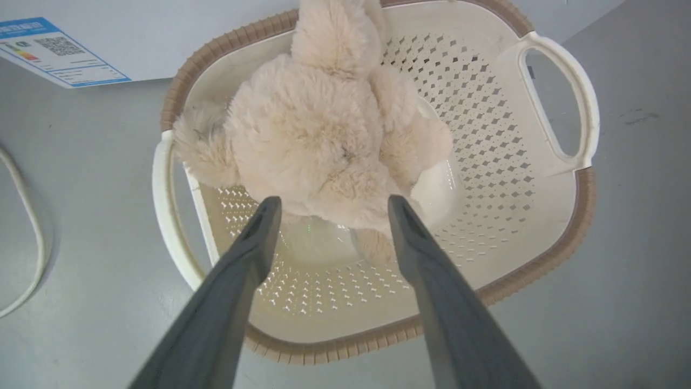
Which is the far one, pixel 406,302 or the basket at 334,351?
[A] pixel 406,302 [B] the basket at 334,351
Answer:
A
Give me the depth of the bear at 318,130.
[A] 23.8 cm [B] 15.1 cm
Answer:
B
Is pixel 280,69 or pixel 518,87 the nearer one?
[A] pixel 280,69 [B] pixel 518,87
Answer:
A
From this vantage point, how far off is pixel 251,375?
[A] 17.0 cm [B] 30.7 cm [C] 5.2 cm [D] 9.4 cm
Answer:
B
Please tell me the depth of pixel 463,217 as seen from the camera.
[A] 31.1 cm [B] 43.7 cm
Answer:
A
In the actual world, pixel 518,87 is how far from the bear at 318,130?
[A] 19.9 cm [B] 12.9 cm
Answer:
A
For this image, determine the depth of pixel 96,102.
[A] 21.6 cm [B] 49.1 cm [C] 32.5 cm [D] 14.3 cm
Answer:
C
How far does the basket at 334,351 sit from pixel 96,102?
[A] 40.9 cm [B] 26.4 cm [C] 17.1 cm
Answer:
A
